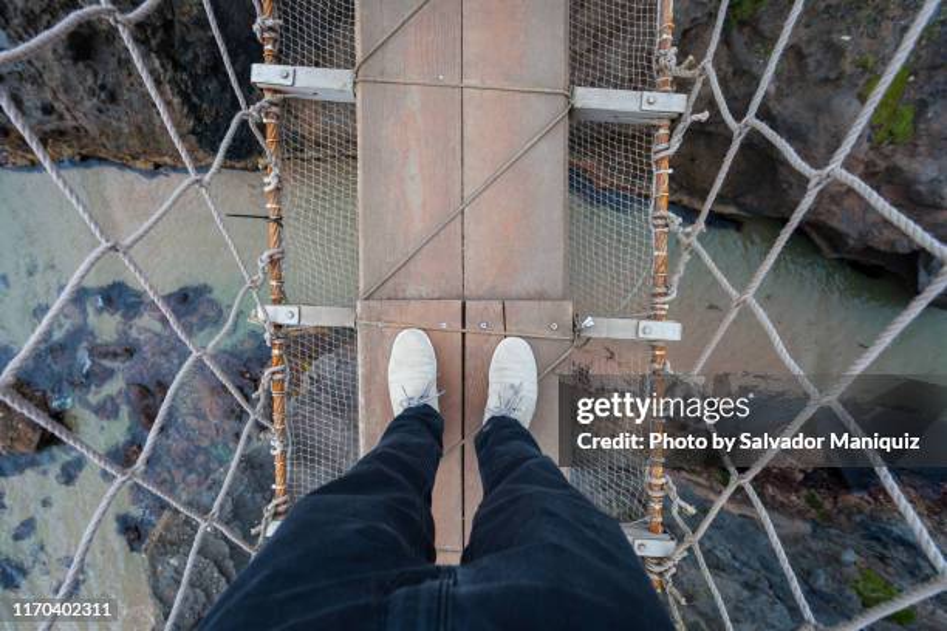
Seen from the camera, the wooden plank at (449, 399) lies at a depth of 1.31 meters.
Looking through the camera, the white sneaker at (512, 382) is about 1.23 meters away.
Side to side, the width of the white sneaker at (512, 382) is about 0.10 meters.
The wooden plank at (449, 399) is approximately 0.23 meters in width.
The distance from the metal bracket at (625, 105) to the wooden plank at (449, 399) is 0.77 meters.
